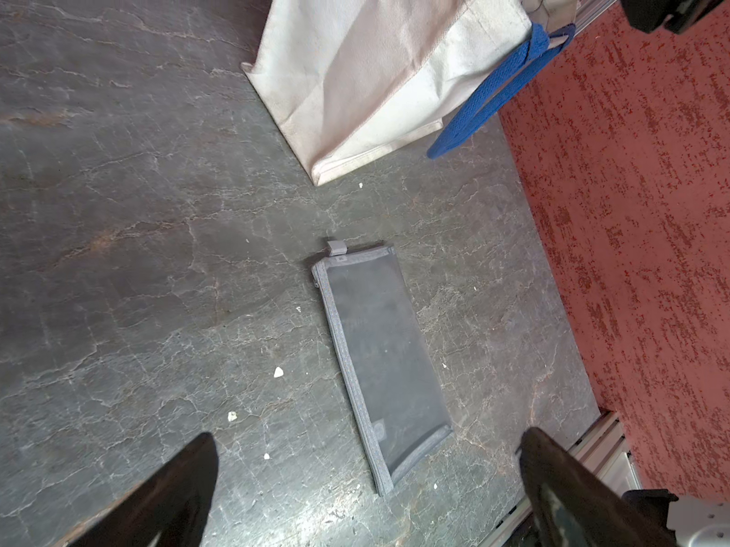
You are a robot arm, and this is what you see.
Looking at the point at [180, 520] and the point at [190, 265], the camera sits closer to the point at [180, 520].
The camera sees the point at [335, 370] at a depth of thirty-one centimetres.
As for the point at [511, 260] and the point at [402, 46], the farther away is the point at [511, 260].
